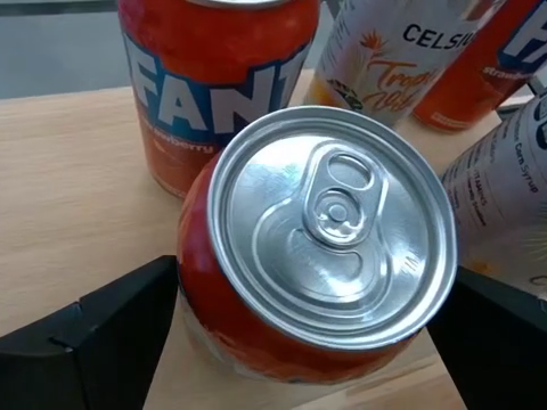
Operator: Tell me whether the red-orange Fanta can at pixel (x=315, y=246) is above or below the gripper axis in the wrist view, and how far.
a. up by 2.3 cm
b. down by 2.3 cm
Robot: a. up by 2.3 cm
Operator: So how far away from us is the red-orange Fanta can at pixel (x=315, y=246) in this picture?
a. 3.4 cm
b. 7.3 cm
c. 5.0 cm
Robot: b. 7.3 cm
